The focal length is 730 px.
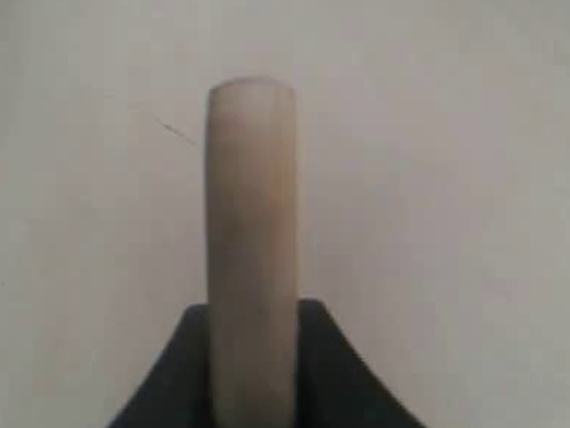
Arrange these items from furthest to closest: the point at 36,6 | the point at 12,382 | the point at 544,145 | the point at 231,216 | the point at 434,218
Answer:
the point at 36,6 > the point at 544,145 > the point at 434,218 > the point at 12,382 > the point at 231,216

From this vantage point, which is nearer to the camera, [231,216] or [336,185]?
[231,216]

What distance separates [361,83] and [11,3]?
37.4cm

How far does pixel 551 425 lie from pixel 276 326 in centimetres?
22.9

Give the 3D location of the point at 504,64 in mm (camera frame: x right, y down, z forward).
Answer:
(142, -97, 478)

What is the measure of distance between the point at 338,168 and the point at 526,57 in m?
0.162

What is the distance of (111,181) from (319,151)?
0.124 m

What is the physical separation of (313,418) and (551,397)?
22.6 centimetres

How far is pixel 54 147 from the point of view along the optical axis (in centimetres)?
46.5

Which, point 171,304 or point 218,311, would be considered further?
point 171,304

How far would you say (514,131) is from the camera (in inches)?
16.65

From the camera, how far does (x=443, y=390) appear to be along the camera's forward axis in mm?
298

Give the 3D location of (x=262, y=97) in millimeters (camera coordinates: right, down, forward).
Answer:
(-2, -13, 82)

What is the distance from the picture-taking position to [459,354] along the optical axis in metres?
0.310

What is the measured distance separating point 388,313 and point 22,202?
0.226 metres

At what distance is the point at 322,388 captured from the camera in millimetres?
92

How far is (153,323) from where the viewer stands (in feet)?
1.117

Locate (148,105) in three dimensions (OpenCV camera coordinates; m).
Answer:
(-0.093, -0.074, 0.491)

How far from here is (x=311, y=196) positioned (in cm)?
39.8

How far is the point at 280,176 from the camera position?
82mm

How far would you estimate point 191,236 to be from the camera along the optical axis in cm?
38.4

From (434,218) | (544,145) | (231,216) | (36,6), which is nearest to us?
(231,216)

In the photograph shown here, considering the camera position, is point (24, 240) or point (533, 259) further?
point (24, 240)
